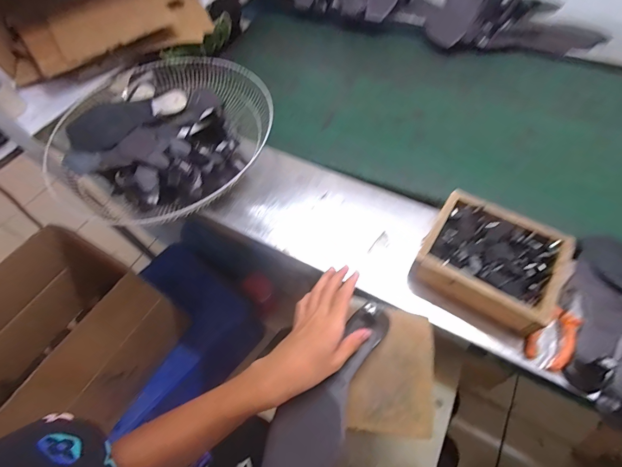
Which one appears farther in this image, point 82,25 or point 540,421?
point 540,421

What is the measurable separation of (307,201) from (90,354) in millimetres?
578

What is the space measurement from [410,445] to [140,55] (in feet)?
3.326

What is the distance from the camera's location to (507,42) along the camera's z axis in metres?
0.805

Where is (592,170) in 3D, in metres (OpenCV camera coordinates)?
(0.538, -0.120, 0.615)

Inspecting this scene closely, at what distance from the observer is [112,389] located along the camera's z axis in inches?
31.32

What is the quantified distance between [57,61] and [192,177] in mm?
532

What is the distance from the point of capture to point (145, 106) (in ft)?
2.231

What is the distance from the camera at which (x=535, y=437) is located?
1.065 metres

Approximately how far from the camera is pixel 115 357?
0.767 meters

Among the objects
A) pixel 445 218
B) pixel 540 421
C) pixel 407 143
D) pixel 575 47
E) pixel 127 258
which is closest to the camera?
pixel 445 218

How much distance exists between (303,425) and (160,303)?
59.6 centimetres

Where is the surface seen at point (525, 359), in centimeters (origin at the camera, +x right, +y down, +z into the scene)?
(29.4, 17.2, 44.1)

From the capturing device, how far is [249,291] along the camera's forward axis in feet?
3.730

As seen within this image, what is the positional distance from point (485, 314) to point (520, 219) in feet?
0.511

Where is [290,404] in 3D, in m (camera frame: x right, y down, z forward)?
(-0.023, 0.198, 0.373)

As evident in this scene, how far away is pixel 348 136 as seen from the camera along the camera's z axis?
0.715m

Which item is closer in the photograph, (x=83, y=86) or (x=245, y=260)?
(x=83, y=86)

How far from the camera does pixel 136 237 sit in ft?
4.922

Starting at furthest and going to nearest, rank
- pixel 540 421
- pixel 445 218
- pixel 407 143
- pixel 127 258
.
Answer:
1. pixel 127 258
2. pixel 540 421
3. pixel 407 143
4. pixel 445 218

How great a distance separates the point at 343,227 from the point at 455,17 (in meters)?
0.703

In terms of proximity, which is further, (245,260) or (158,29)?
(245,260)

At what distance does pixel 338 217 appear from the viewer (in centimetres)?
58.3
